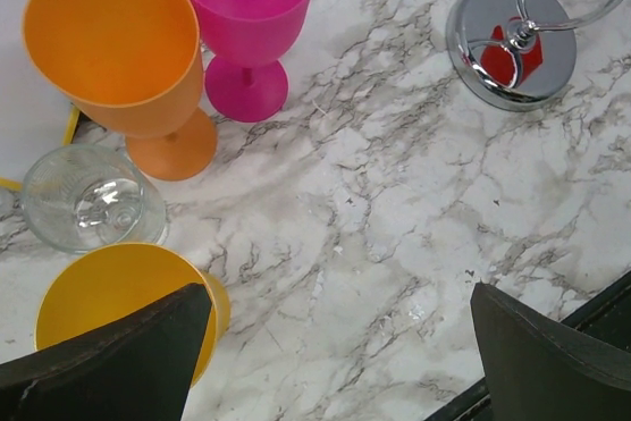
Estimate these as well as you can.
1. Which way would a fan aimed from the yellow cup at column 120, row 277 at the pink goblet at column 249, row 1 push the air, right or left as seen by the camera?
right
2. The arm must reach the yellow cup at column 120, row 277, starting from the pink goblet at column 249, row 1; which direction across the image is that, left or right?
left
